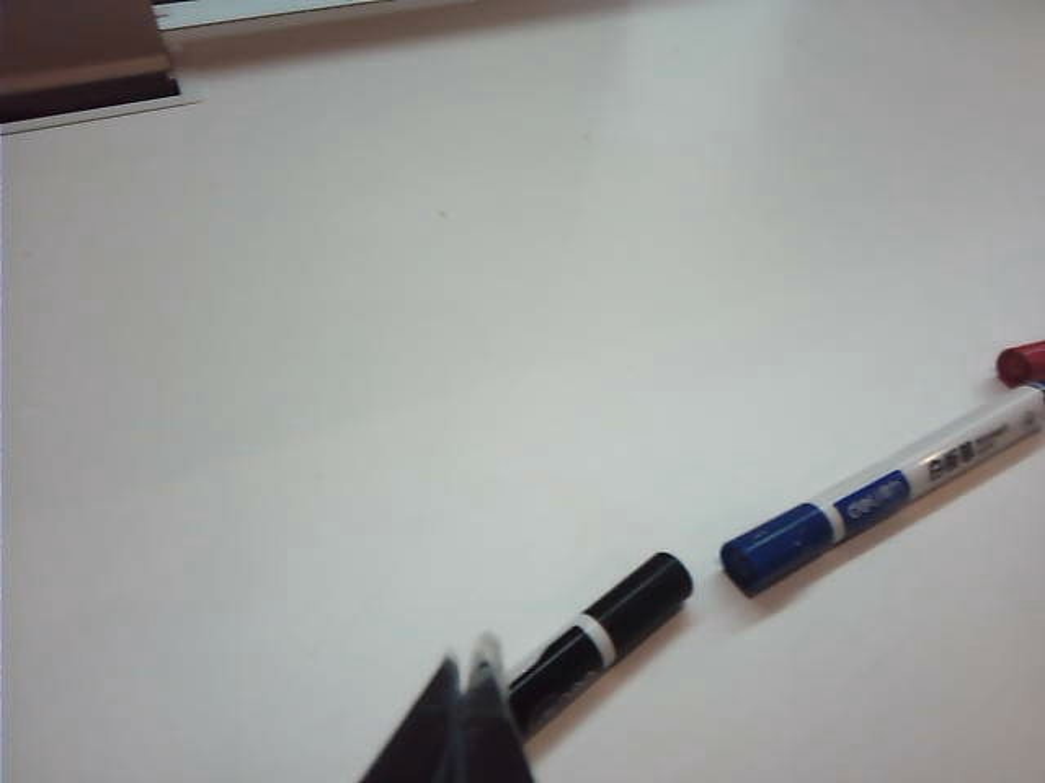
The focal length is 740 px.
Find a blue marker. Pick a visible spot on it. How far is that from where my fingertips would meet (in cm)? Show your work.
Where the fingertips would meet: at (463, 690), depth ≈ 9.5 cm
Blue marker: at (792, 539), depth ≈ 21.5 cm
Forward = object depth - fingertip depth = 21.5 - 9.5 = 12.0 cm
Right of the fingertips ≈ 8.3 cm
Down from the fingertips ≈ 0.4 cm
Total distance = sqrt(forward^2 + right^2 + down^2) = sqrt(12.0^2 + 8.3^2 + 0.4^2) = 14.6 cm
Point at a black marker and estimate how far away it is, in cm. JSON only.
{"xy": [650, 594], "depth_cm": 20.4}
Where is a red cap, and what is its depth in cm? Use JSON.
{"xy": [1021, 362], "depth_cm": 27.7}
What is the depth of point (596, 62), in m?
0.529
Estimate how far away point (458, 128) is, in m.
0.452
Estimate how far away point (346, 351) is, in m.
0.298
